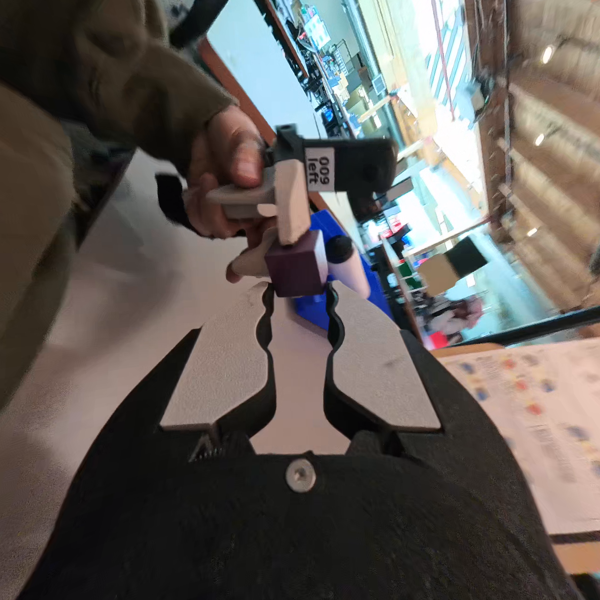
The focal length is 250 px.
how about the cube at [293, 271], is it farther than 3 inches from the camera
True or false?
True.
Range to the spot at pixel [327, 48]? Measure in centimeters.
474.8 centimeters.
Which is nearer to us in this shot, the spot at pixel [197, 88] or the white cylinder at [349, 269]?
The spot at pixel [197, 88].
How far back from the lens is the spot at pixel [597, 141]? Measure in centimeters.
298.1 centimeters.
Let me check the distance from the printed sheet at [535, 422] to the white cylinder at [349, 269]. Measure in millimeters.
434 millimeters.
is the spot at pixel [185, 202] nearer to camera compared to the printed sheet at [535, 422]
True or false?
True.
